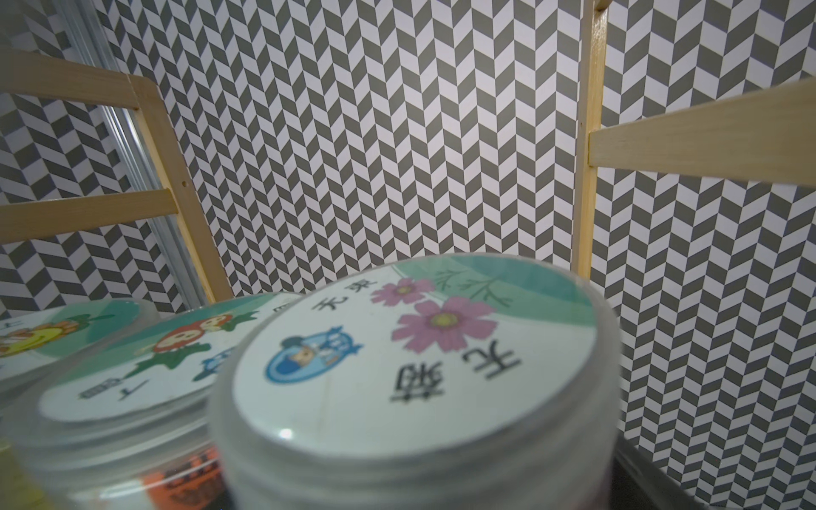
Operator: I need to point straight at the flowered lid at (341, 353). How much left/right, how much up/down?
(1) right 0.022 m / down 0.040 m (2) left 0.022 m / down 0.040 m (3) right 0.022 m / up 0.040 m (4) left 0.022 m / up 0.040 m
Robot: (4) left 0.022 m / up 0.040 m
